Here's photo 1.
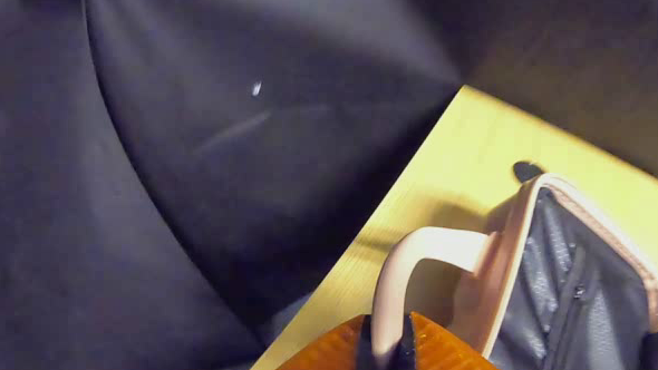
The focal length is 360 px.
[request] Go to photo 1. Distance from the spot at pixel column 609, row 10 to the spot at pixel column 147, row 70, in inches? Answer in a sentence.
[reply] The real-world distance between the spot at pixel column 147, row 70 and the spot at pixel column 609, row 10 is approximately 19.3 inches.
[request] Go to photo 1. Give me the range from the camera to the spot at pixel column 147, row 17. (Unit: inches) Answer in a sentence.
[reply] The camera depth at the spot at pixel column 147, row 17 is 11.4 inches.
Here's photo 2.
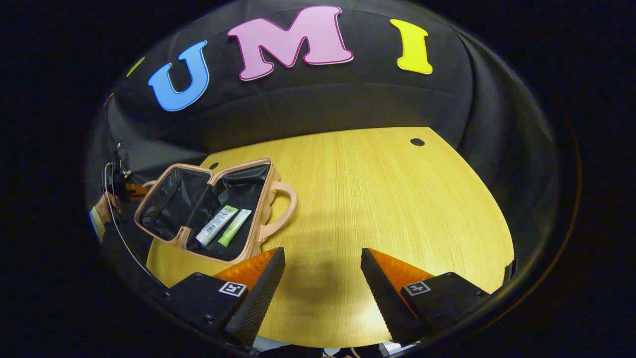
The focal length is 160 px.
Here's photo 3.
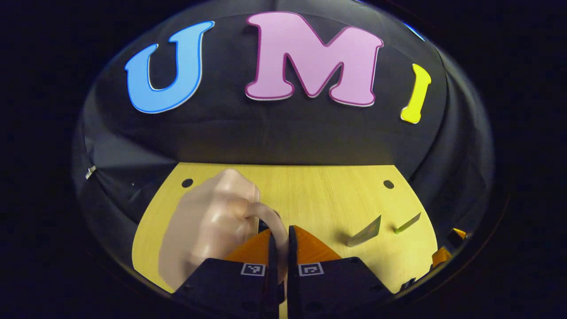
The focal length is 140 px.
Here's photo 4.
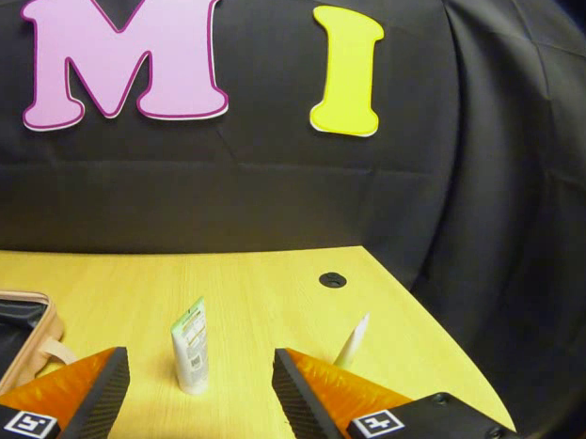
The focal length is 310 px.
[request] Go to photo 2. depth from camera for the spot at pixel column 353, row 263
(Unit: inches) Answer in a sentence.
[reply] From where the picture was taken, the spot at pixel column 353, row 263 is about 10.0 inches away.
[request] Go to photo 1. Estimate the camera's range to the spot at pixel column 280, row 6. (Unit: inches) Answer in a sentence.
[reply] The distance from the camera to the spot at pixel column 280, row 6 is 13.6 inches.
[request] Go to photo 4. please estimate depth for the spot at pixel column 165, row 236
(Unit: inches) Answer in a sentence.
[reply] The spot at pixel column 165, row 236 lies at roughly 22.4 inches from the camera.
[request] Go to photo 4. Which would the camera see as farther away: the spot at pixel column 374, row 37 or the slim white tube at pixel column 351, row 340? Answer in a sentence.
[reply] Between the spot at pixel column 374, row 37 and the slim white tube at pixel column 351, row 340, the object deeper in the scene is the spot at pixel column 374, row 37.
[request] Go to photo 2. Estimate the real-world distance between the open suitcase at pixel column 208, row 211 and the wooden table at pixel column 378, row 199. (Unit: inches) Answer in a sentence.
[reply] The straight-line distance between the open suitcase at pixel column 208, row 211 and the wooden table at pixel column 378, row 199 is 18.5 inches.
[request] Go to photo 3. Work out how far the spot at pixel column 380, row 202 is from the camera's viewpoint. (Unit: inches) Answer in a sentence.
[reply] The spot at pixel column 380, row 202 sits 16.8 inches from the camera.
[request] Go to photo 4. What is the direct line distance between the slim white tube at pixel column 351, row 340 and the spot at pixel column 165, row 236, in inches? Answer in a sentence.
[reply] The 3D distance between the slim white tube at pixel column 351, row 340 and the spot at pixel column 165, row 236 comes to 17.0 inches.
